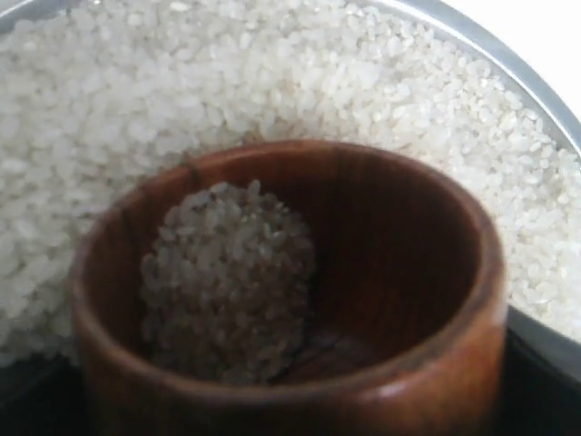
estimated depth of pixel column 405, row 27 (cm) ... 14.8
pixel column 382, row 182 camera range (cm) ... 10.2
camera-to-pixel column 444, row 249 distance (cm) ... 9.4
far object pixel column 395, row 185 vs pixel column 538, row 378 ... pixel column 395, row 185
